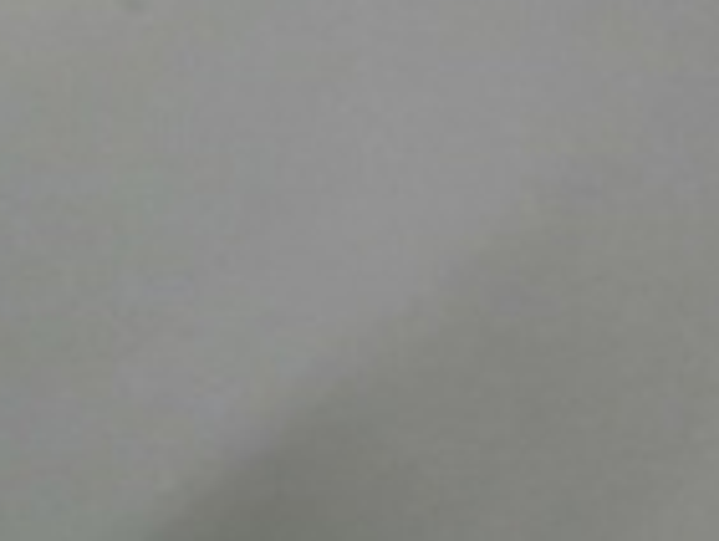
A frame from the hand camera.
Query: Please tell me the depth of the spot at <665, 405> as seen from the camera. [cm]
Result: 17
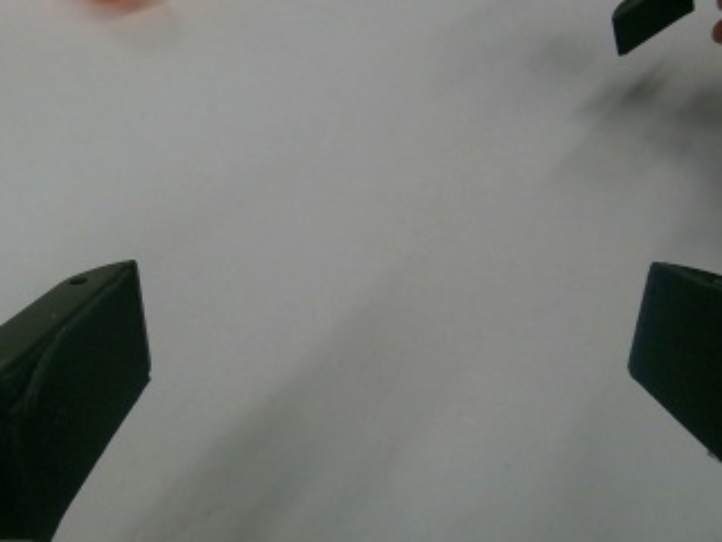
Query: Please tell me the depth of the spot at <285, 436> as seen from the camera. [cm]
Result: 15
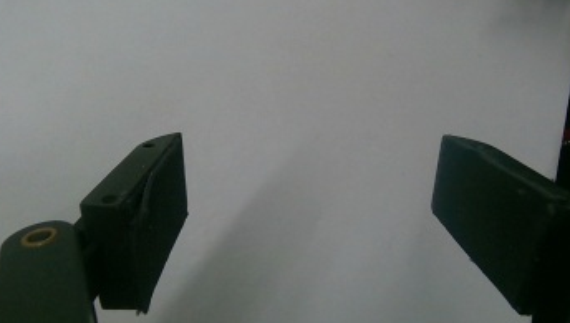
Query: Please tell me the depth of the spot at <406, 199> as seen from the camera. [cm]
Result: 16
